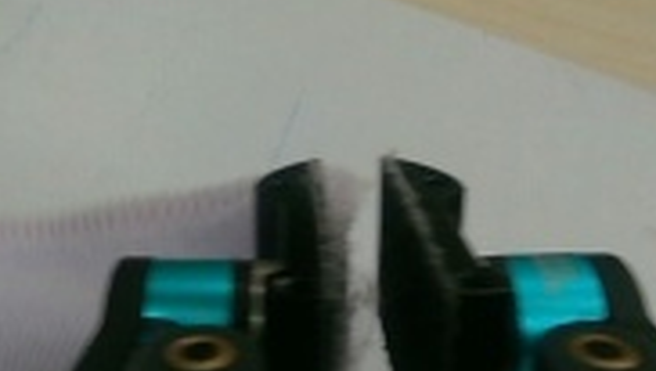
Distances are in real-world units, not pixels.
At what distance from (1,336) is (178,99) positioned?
71 mm

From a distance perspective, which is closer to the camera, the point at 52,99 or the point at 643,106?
the point at 52,99

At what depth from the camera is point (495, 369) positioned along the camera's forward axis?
0.078 m

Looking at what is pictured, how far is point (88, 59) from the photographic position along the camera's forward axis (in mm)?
190

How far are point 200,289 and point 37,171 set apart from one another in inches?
4.12

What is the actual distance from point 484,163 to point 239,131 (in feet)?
0.201

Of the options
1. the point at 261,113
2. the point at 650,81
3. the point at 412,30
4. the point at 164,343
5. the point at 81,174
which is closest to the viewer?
the point at 164,343

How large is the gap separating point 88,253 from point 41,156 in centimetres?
2.7

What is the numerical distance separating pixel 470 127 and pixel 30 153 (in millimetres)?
108

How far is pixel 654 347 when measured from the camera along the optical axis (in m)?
0.069

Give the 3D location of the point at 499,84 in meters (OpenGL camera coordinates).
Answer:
(0.045, 0.027, -0.215)

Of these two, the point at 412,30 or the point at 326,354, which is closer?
the point at 326,354

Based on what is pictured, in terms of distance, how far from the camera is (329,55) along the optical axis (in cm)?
20.8

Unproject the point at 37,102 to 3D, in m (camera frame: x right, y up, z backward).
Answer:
(-0.068, 0.019, -0.179)

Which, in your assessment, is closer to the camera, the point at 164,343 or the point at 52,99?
the point at 164,343

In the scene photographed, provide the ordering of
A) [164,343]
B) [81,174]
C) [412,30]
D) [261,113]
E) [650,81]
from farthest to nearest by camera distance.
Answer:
[650,81] → [412,30] → [261,113] → [81,174] → [164,343]

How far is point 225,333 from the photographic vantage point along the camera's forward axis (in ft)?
0.224

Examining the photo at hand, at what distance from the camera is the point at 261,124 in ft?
0.622

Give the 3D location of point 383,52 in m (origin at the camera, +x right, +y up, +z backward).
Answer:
(0.015, 0.036, -0.213)

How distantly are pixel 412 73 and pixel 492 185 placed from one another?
3.8 centimetres

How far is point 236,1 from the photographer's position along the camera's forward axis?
21.2 cm

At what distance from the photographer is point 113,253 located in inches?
6.35

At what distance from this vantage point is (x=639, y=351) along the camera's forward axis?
0.068 metres
